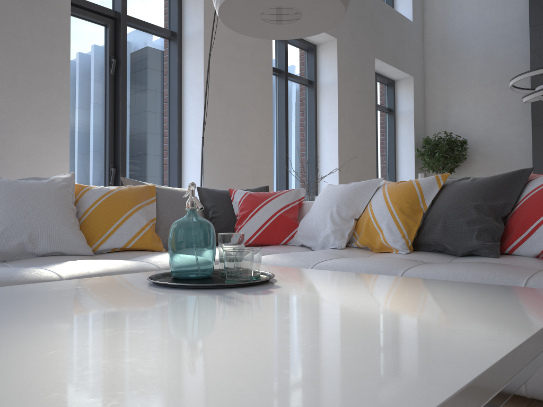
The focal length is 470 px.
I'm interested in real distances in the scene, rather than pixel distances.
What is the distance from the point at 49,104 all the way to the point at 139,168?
1195mm

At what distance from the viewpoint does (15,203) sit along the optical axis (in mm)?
2171

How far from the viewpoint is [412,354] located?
56cm

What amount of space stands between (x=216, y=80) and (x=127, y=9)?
102 centimetres

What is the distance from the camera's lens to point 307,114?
21.3 feet

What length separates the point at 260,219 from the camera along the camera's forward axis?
2.97 metres

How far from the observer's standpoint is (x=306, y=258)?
2.13m

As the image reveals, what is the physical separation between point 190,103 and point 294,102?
2013 millimetres

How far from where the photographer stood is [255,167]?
503 cm

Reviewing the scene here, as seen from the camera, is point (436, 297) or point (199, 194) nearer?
point (436, 297)

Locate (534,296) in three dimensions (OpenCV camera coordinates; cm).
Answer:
(54, 19, 96)

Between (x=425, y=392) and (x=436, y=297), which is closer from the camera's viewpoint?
(x=425, y=392)

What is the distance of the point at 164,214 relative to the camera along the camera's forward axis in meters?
2.76

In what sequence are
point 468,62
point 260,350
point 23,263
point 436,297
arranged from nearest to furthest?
point 260,350 < point 436,297 < point 23,263 < point 468,62

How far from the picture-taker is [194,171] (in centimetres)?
459

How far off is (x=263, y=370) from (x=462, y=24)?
8.67 m

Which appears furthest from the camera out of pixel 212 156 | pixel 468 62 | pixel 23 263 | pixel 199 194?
pixel 468 62

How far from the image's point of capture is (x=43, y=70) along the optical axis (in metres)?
3.40

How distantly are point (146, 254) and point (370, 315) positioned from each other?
5.80ft

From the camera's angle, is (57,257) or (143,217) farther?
(143,217)

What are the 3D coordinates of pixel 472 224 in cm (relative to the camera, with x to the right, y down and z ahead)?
(90, 10, 211)

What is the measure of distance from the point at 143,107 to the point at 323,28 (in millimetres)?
2849

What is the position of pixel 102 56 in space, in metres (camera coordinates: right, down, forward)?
(-1.53, -1.32, 4.25)
